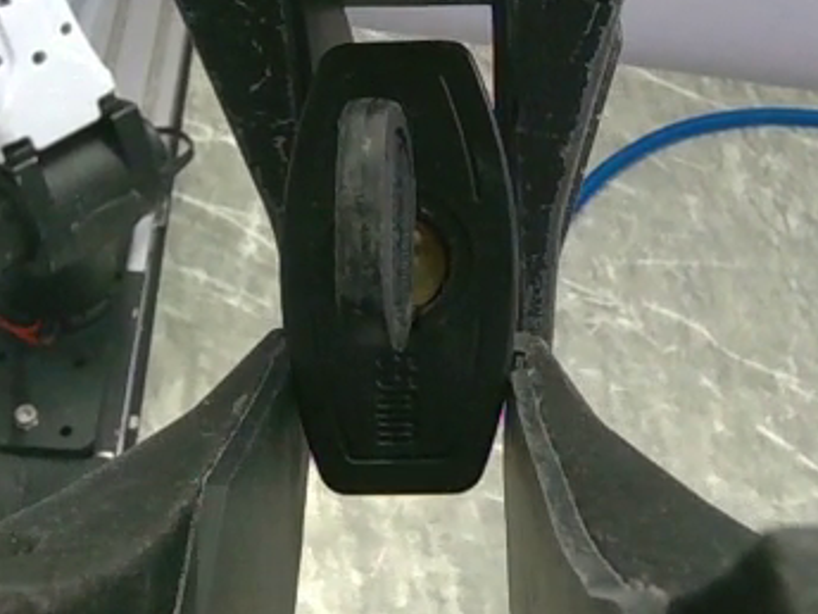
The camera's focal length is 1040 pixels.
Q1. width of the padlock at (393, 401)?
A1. Something like 2.9 cm.

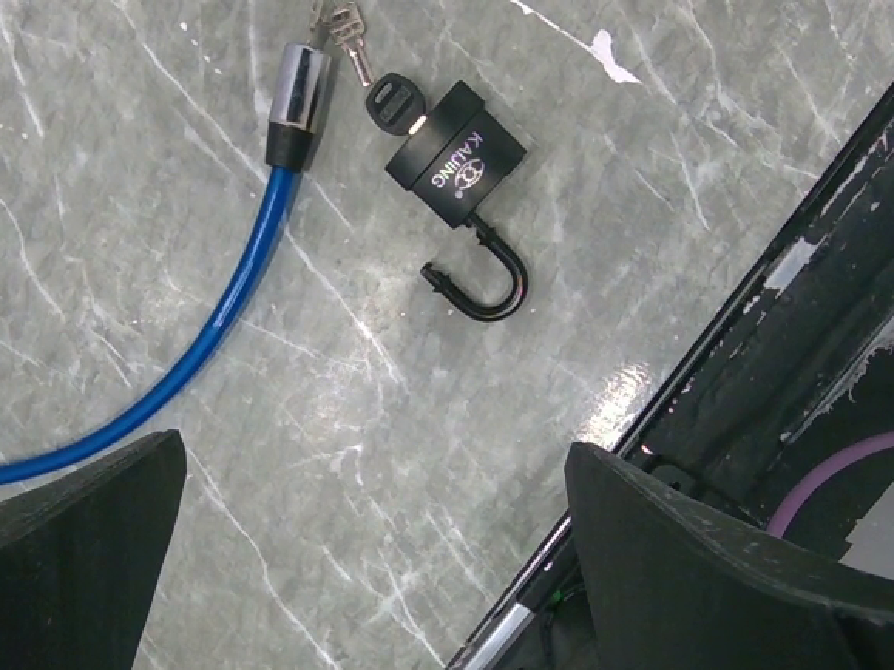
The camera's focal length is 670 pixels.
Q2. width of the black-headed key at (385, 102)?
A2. Something like 2.8 cm.

